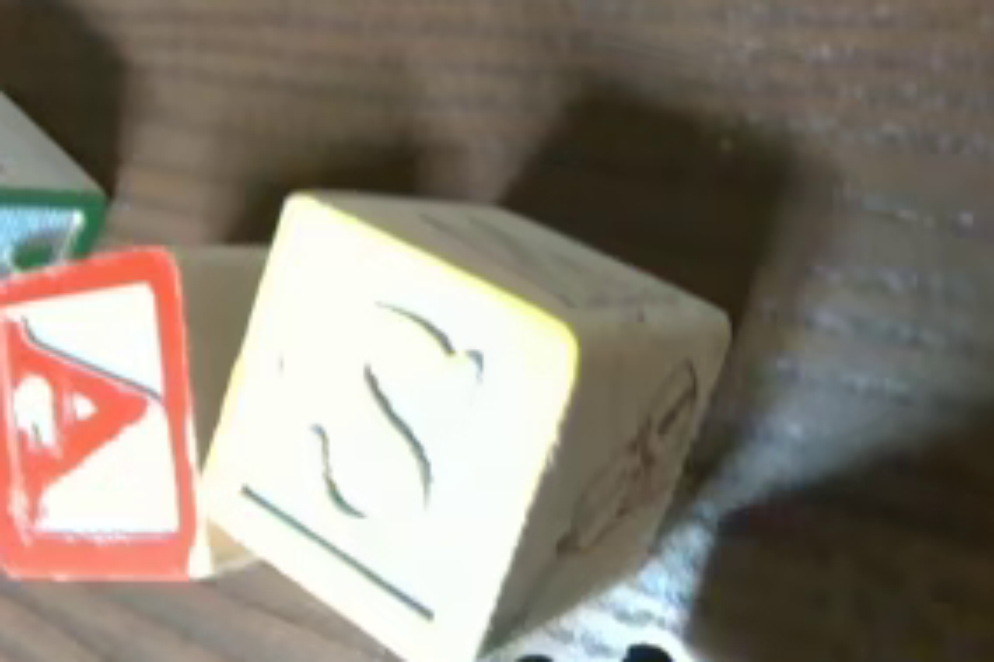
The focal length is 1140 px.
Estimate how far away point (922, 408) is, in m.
0.098
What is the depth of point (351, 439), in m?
0.085
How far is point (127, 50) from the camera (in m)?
0.143
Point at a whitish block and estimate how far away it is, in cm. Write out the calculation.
Location: (110, 331)
Edge pixels: (120, 253), (120, 579)
Apparent size = 579 - 253 = 326 px
Real size ≈ 2.9 cm
Distance from the camera = focal length · real size / apparent size = 1140 · 2.9 / 326 = 10.1 cm
